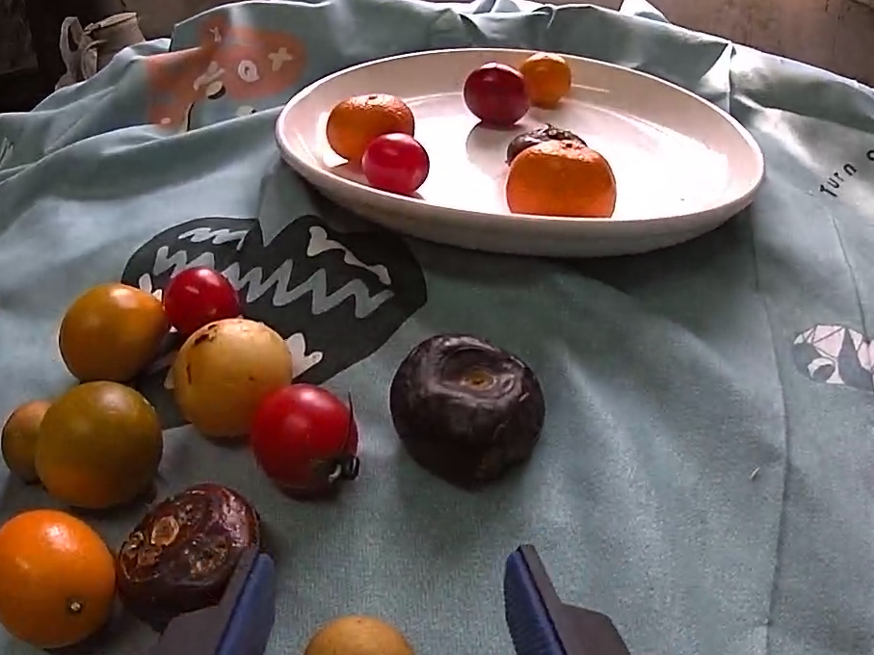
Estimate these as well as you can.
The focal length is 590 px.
Suppose you tipped the photo onto its side so its top edge faced right. Which of the large orange at pixel (48, 572) or the dark fruit at pixel (465, 403) would sit nearer the right edge?
the dark fruit
To drag a selection box from the center of the cherry tomato at pixel (304, 429) to the center of the large orange at pixel (48, 572) in top-origin pixel coordinates, would the y displacement be positive or negative?
positive
If I want a cropped picture showing the large orange at pixel (48, 572) without the dark fruit at pixel (465, 403), should I cut from the left or right side?
right
